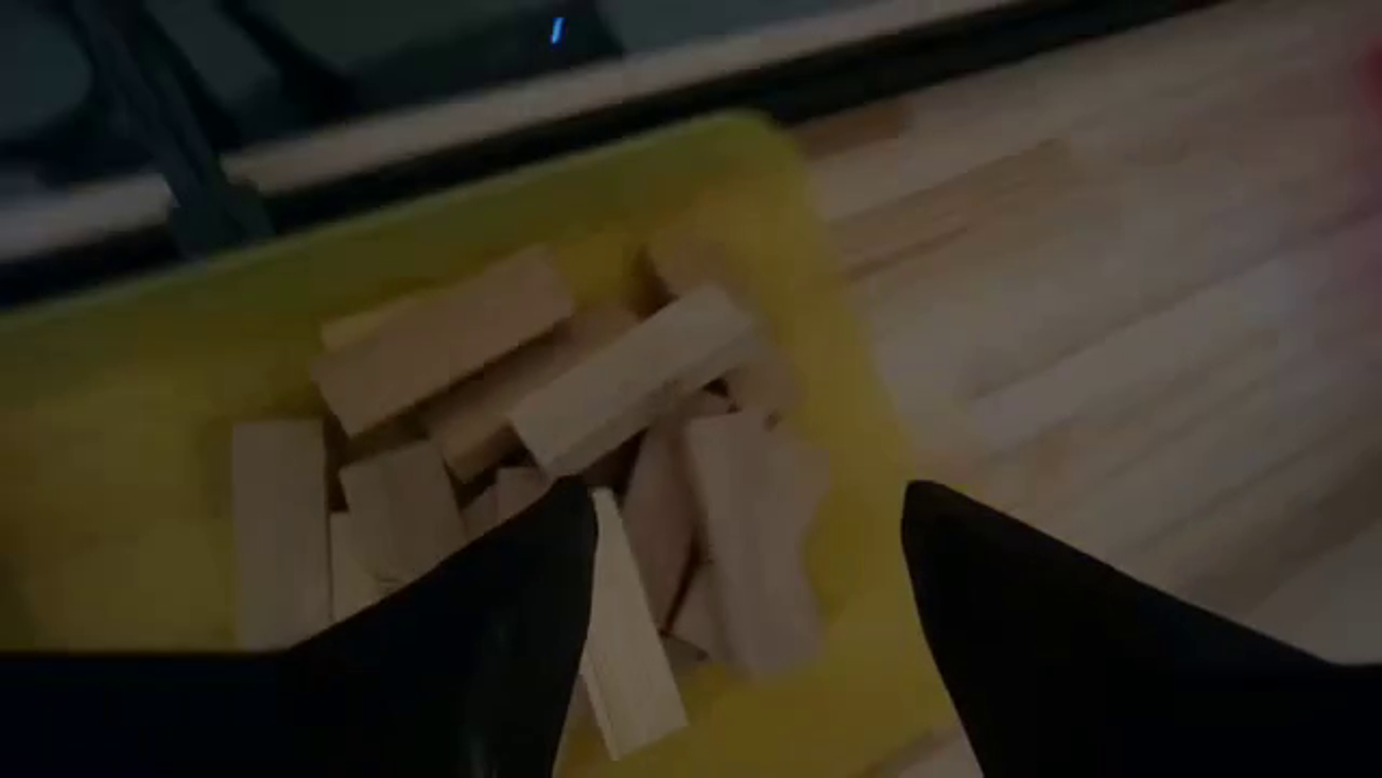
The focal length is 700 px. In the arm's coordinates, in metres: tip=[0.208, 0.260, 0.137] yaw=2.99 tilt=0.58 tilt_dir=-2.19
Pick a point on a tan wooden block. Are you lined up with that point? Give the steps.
Tan wooden block: pixel (588, 411)
Spot straight below the gripper: (628, 512)
Offset right in the image ≈ -0.014 m
Offset up in the image ≈ 0.030 m
Image right, in the arm's axes = (cos(yaw), sin(yaw)) = (cos(2.99), sin(2.99)) = (-0.989, 0.151)
Image up, in the arm's axes = (-sin(yaw), cos(yaw)) = (-0.151, -0.989)
Move = offset right × image right + offset up × image up = -0.014 × (-0.989, 0.151) + 0.030 × (-0.151, -0.989) = (0.009, -0.032) m
Target = tip + move = (0.208, 0.260) + (0.009, -0.032) = (0.217, 0.228) m
Distance to move = √(0.009² + (-0.032)²) = 0.033 m
Lined up (within 0.02 m)? 0.033 ≥ 0.02, so no
